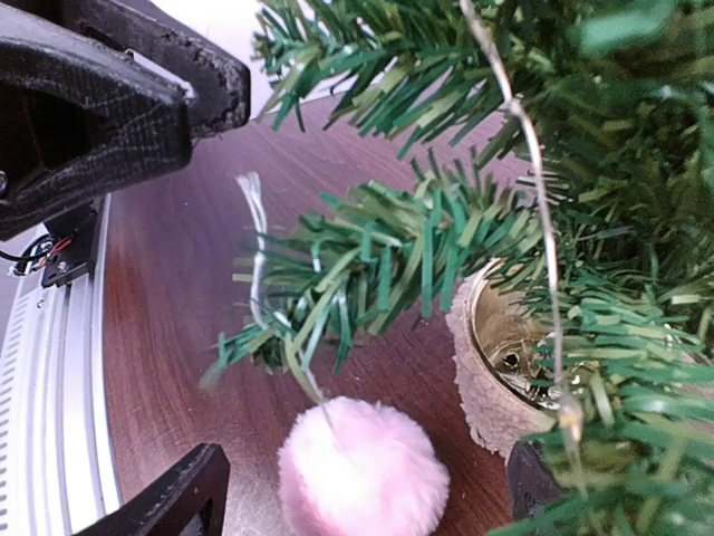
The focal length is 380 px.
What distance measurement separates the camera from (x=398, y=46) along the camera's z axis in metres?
0.07

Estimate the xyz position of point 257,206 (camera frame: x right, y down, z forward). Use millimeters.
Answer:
(-102, -57, 355)

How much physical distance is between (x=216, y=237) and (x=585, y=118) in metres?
0.32

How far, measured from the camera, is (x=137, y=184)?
444mm

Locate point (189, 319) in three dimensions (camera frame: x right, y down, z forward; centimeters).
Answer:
(-12.7, 4.0, 25.5)

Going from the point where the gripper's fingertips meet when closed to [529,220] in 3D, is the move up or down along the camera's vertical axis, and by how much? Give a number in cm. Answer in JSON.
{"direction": "up", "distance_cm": 6.5}

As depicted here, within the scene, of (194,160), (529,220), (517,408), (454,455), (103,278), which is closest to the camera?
(529,220)

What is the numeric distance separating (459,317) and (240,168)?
0.36 m

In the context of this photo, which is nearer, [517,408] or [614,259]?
[614,259]

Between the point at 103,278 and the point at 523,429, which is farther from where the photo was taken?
the point at 103,278

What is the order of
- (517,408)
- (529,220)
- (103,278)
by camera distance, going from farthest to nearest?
1. (103,278)
2. (517,408)
3. (529,220)

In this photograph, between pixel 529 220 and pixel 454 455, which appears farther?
pixel 454 455

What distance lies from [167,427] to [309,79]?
209mm

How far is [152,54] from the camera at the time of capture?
0.07 meters

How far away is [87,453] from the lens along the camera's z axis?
17.4 centimetres

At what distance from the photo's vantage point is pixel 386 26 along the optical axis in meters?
0.07

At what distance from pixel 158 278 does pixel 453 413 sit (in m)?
0.26

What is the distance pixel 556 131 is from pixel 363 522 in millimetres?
124

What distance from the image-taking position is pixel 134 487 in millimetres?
162

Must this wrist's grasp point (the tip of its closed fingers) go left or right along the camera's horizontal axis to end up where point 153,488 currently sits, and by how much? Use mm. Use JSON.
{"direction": "left", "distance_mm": 48}

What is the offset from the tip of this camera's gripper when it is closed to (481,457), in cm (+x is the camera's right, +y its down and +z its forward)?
(5.8, 4.1, 7.4)

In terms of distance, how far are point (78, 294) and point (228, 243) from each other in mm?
161

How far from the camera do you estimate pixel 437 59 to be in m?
0.07

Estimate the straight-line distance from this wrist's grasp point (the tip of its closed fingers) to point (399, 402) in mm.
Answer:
107

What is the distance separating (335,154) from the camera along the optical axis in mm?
422

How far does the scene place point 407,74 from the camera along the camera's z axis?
0.07 metres

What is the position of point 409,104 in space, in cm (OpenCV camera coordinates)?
(1.0, -3.5, 7.6)
